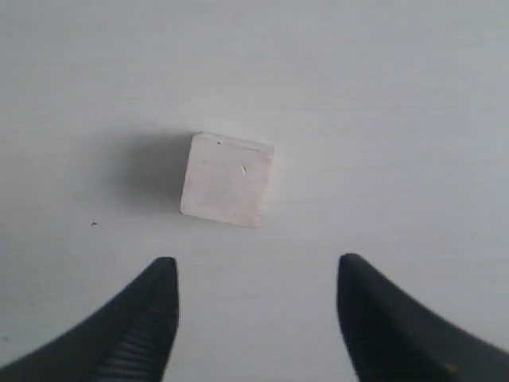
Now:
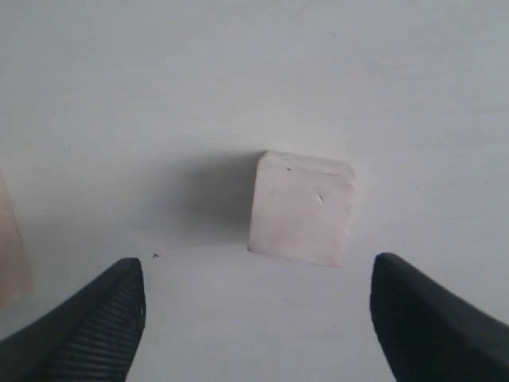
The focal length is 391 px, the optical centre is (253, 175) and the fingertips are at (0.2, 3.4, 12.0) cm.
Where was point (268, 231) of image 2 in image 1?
[198, 195]
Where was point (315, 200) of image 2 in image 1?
[239, 170]
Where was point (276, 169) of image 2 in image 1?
[208, 141]
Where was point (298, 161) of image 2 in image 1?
[227, 138]
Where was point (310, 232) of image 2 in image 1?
[234, 197]
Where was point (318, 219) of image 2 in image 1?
[241, 186]
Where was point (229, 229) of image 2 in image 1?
[161, 200]
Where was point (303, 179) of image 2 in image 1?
[230, 153]
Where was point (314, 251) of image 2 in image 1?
[236, 214]
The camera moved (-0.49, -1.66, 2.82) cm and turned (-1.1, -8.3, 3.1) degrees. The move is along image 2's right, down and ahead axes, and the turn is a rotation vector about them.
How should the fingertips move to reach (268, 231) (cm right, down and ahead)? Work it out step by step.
Match in image 1: (198, 195)
Lens distortion: small
Corrected for the turn = (198, 195) rotated by (1.1, 8.3, -3.1) degrees = (256, 189)
Disparity in y = 189 - 231 = -42 px
Pixels from centre = 189 - 175 = 14 px
Depth = (focal length × move down - pixels from centre × move ahead) / disparity = (391 × (-1.66) - 14 × 2.82) / (-42) = (-649.06 - 39.48) / (-42) = -688.54 / (-42) = 16.4 cm
Right of the camera = (x - centre x) × depth / focal length = (268 - 253) × 16.4 / 391 = 0.6 cm
Down from the camera = (y - centre y) × depth / focal length = (231 - 175) × 16.4 / 391 = 2.3 cm
From the fingertips = (right, down, depth) - fingertips = (0.6, 2.3, 16.4) - (0.2, 3.4, 12.0) = (0.4, -1.1, 4.4) cm
Between the fingers? no
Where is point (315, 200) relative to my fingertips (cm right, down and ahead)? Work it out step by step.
Match in image 1: (239, 170)
Lens distortion: small
Corrected for the turn = (239, 170) rotated by (1.1, 8.3, -3.1) degrees = (295, 162)
Disparity in y = 162 - 200 = -38 px
Pixels from centre = 162 - 175 = -13 px
Depth = (focal length × move down - pixels from centre × move ahead) / disparity = (391 × (-1.66) - (-13) × 2.82) / (-38) = (-649.06 - (-36.66)) / (-38) = -612.4 / (-38) = 16.1 cm
Right of the camera = (x - centre x) × depth / focal length = (315 - 253) × 16.1 / 391 = 2.6 cm
Down from the camera = (y - centre y) × depth / focal length = (200 - 175) × 16.1 / 391 = 1.0 cm
From the fingertips = (right, down, depth) - fingertips = (2.6, 1.0, 16.1) - (0.2, 3.4, 12.0) = (2.4, -2.4, 4.1) cm
Between the fingers? no
